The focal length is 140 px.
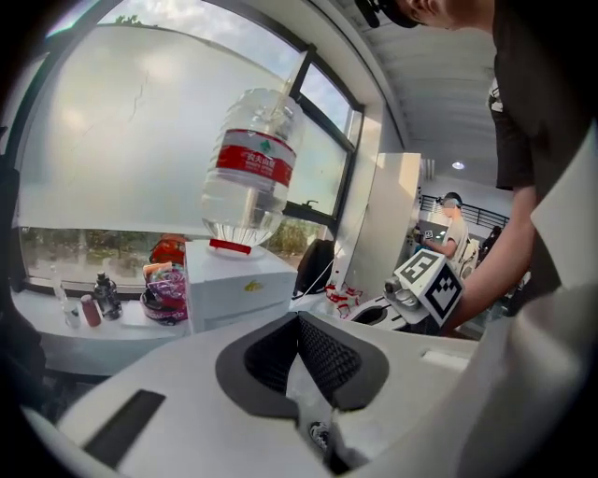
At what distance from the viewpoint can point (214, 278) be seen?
0.866 feet

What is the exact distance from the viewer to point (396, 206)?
1108 millimetres

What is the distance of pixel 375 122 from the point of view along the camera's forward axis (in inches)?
48.93

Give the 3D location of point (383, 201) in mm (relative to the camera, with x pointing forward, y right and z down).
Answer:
(1199, 817, -359)

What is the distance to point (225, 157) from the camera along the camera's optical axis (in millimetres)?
282

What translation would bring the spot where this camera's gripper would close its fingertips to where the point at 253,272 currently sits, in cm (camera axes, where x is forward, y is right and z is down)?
(22.5, -11.8, 3.0)

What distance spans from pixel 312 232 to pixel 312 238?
7.1cm

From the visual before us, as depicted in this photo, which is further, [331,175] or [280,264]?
[331,175]

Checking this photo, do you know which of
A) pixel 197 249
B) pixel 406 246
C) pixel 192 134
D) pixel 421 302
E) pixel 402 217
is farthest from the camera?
pixel 406 246

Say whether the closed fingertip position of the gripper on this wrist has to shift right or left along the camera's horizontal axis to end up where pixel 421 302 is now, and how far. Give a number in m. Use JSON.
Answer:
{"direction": "right", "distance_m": 0.131}

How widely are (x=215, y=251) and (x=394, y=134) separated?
8.373 feet

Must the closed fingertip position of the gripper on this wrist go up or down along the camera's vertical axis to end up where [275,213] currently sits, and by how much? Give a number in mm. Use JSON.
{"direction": "up", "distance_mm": 124}

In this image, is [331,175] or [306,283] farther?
[331,175]

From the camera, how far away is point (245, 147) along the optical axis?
279 mm

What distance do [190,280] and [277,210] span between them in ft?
0.896

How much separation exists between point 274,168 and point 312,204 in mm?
994

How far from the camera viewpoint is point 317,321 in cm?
8.8

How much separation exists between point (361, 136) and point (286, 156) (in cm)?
163.4

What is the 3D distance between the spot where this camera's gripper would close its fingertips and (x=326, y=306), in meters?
1.043

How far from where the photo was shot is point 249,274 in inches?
12.50

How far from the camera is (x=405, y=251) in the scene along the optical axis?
119.2cm

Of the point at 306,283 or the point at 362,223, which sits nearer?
the point at 306,283

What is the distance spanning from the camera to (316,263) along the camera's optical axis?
118.0 cm

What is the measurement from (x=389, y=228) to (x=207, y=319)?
139.3 cm

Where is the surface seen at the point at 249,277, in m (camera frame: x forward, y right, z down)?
(0.318, -0.114, 0.093)

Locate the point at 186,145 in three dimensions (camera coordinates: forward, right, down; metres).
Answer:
(0.566, -0.615, -0.517)

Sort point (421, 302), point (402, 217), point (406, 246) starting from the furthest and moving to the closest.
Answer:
point (406, 246)
point (402, 217)
point (421, 302)
